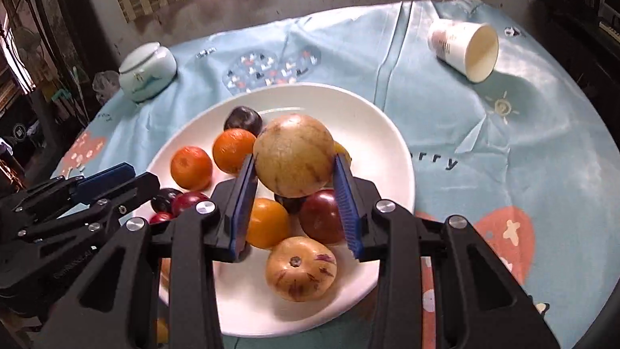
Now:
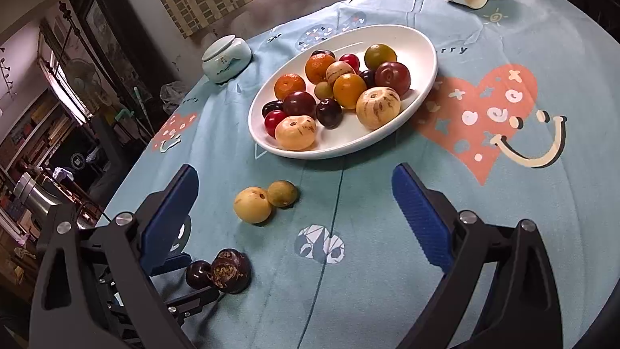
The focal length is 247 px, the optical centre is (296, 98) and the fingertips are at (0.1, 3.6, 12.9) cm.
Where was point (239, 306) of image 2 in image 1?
out of view
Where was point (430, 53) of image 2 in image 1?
[404, 163]
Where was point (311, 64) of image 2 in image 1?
[220, 146]
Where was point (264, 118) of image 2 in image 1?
[152, 212]
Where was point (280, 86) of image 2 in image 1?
[178, 163]
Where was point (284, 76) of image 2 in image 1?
[186, 150]
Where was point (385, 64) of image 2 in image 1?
[318, 195]
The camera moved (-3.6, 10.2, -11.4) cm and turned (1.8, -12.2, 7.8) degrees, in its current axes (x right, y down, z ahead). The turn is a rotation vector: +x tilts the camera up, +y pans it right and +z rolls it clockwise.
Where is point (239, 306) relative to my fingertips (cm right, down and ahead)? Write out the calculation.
Same point in image 1: out of view, so can't triangulate
Depth by eye ≈ 15.2 cm
Right of the camera ≈ -4.9 cm
Down from the camera ≈ 18.0 cm
From the fingertips = (right, down, depth) - fingertips = (-4.9, 18.0, 15.2) - (0.1, 3.6, 12.9) = (-5.0, 14.4, 2.3) cm
Would closing now pinch that exact spot? no
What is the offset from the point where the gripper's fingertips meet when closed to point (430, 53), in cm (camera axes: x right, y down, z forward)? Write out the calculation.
Same point in image 1: (404, 163)
Lens distortion: too large to triangulate
Depth by eye ≈ 24.9 cm
Right of the camera ≈ 15.3 cm
Down from the camera ≈ -5.1 cm
From the fingertips = (right, down, depth) - fingertips = (15.3, -5.1, 24.9) - (0.1, 3.6, 12.9) = (15.2, -8.7, 12.0) cm
Would closing now pinch that exact spot? no
